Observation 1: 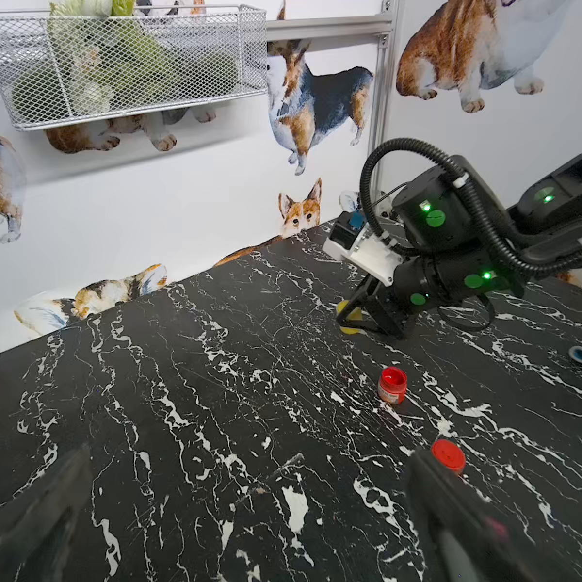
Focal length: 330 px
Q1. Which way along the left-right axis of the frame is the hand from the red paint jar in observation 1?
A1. left

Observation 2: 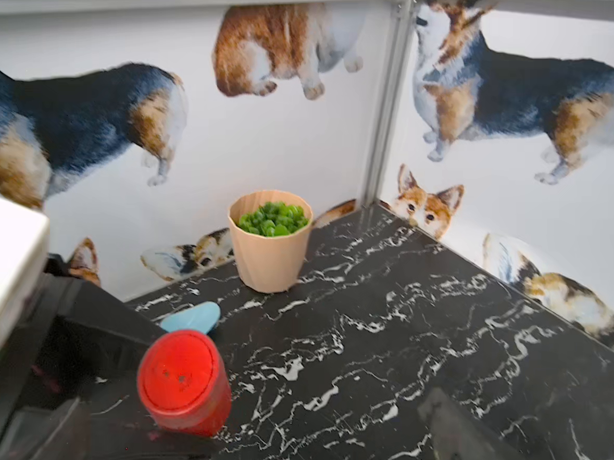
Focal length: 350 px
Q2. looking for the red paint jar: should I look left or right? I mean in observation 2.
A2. left

